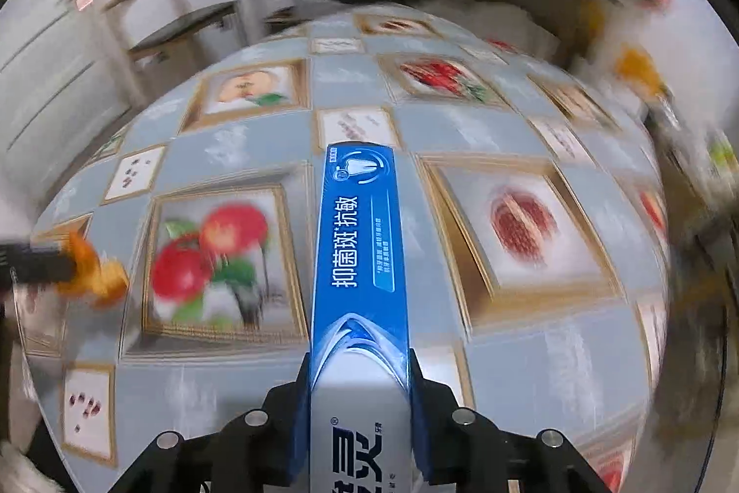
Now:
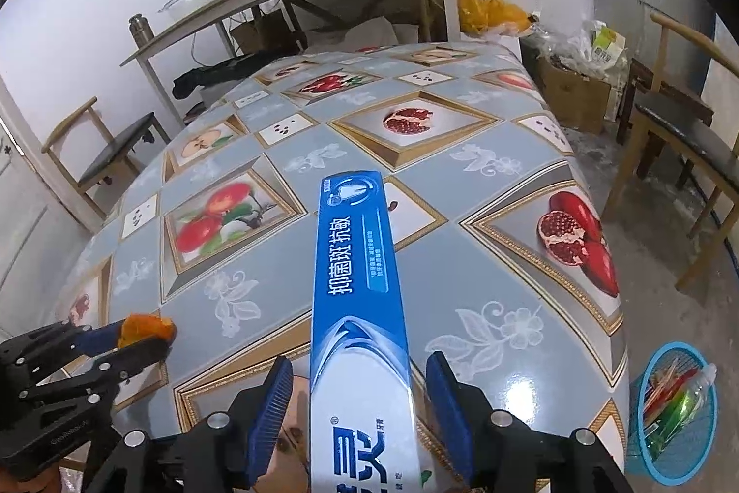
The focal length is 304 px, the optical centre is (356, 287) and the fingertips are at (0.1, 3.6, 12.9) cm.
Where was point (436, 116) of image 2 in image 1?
[559, 232]
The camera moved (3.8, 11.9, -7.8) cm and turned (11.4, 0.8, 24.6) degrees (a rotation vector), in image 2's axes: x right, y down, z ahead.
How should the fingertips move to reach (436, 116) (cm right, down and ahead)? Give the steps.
In image 1: (559, 232)
Lens distortion: too large to triangulate
Depth by eye ≈ 26.7 cm
Right of the camera ≈ 8.2 cm
Down from the camera ≈ -17.5 cm
From the fingertips = (right, down, depth) − fingertips = (8.2, -17.5, 26.7) − (0.1, 3.6, 12.9) = (8.1, -21.1, 13.8) cm
If I closed now, would that point be between the fingertips? no
